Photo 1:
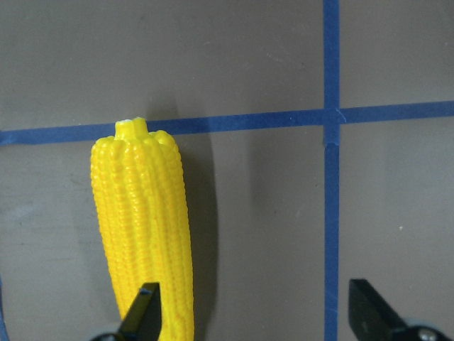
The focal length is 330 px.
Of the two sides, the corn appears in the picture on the left.
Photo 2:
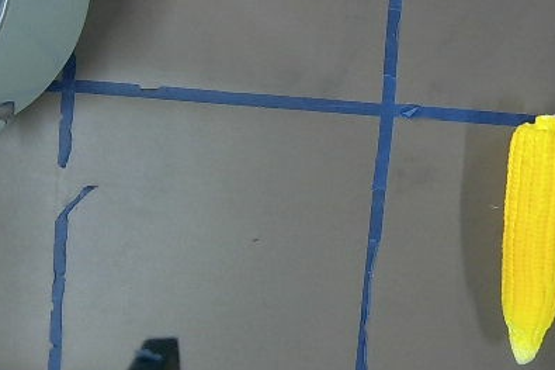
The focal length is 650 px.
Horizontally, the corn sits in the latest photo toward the right.
